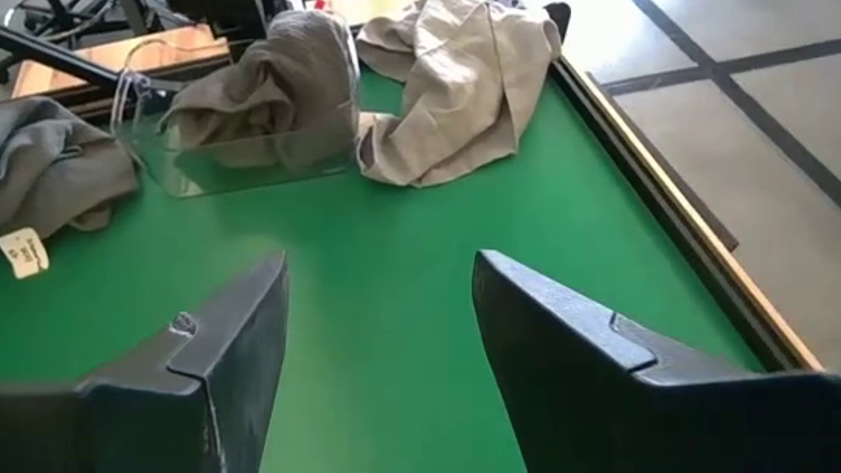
Regardless of apparent size in the photo, which is smaller, the grey towel at <28, 169> or the white tag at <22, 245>?
[A] the grey towel
[B] the white tag
B
As seen in the frame, should the grey towel at <28, 169> be carried up or down to reach the white tag?
[A] down
[B] up
A
Please say which way the white tag must be moved horizontally for it to be centred in this photo.
[A] right
[B] left
A
Give the horizontal direction the grey towel at <28, 169> has to move in to be centred in the image.
[A] left
[B] right
B
